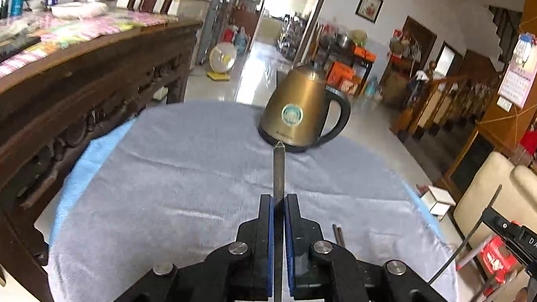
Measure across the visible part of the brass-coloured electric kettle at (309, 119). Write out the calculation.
True span ≈ 20.4 cm
Edge pixels: (274, 90), (332, 138)
Span in the image = √((332 − 274)² + (138 − 90)²) = 75 px
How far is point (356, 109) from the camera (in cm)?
355.2
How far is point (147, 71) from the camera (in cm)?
56.4
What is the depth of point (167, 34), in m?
0.586
